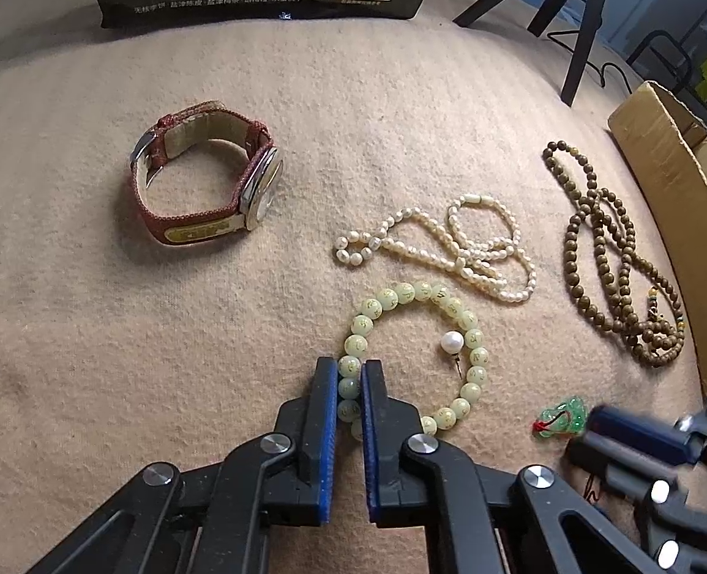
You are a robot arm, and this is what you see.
Need depth of the pearl earring located at [452, 345] from the camera. Tell me briefly.
Estimated at 5.4 inches.
Need depth of the black tripod located at [586, 19] from the camera. Tell me briefly.
Estimated at 8.3 inches.
Need depth of the red-strapped watch located at [210, 183] from the camera. Tell me briefly.
Estimated at 5.5 inches.
Need depth of the surface at [194, 284] from the camera. Tell me briefly.
Estimated at 4.9 inches.
